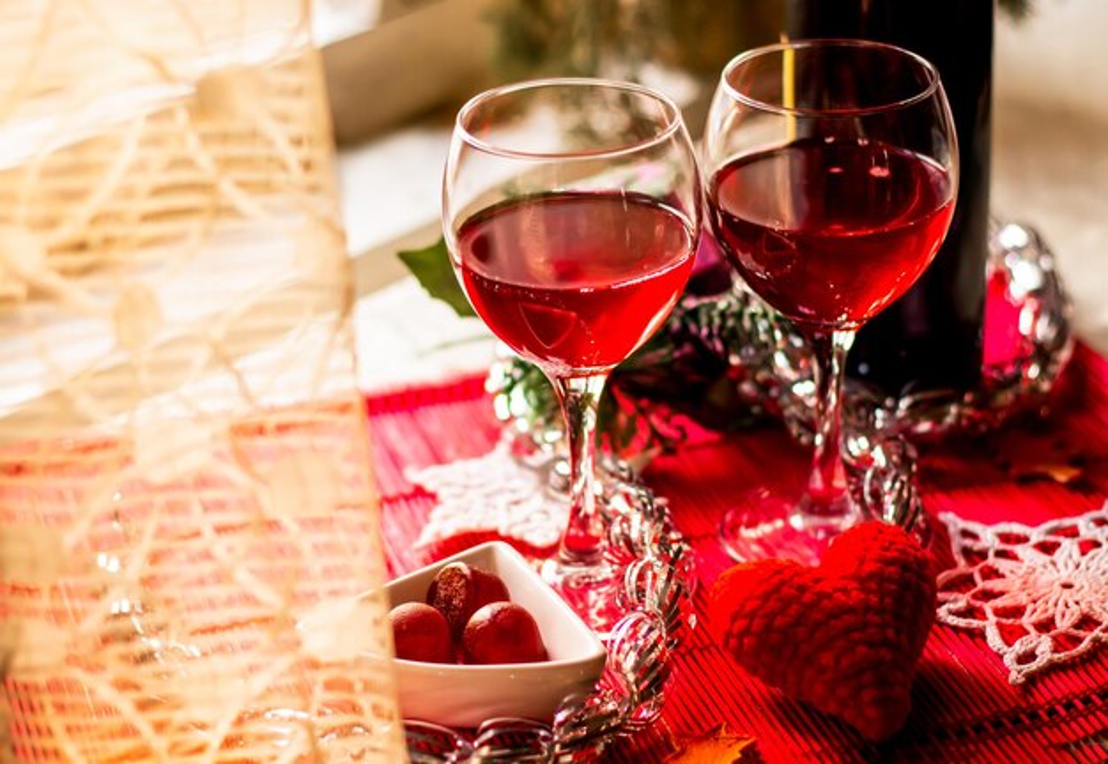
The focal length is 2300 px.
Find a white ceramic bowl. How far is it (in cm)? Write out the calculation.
Pixel: (507, 678)
Endpoints: (397, 678), (592, 632)
Span in pixels = √((592 − 397)² + (678 − 632)²) = 200 px
Physical span ≈ 6.0 cm
Depth = focal length × physical span ÷ span in pixels = 2300 × 6.0 ÷ 200 = 69.0 cm
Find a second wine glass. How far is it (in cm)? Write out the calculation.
Pixel: (570, 250)
Endpoints: (565, 80), (586, 605)
Span in pixels = √((586 − 565)² + (605 − 80)²) = 525 px
Physical span ≈ 16.9 cm
Depth = focal length × physical span ÷ span in pixels = 2300 × 16.9 ÷ 525 = 74.0 cm
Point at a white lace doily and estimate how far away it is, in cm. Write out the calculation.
Pixel: (492, 499)
Endpoints: (406, 476), (567, 504)
Span in pixels = √((567 − 406)² + (504 − 476)²) = 163 px
Physical span ≈ 6.1 cm
Depth = focal length × physical span ÷ span in pixels = 2300 × 6.1 ÷ 163 = 86.1 cm
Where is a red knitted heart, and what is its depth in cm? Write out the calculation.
Pixel: (834, 625)
Endpoints: (708, 618), (930, 628)
Span in pixels = √((930 − 708)² + (628 − 618)²) = 222 px
Physical span ≈ 6.8 cm
Depth = focal length × physical span ÷ span in pixels = 2300 × 6.8 ÷ 222 = 70.5 cm
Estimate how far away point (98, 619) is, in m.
0.556
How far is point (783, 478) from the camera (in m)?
0.875
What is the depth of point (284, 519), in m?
0.576
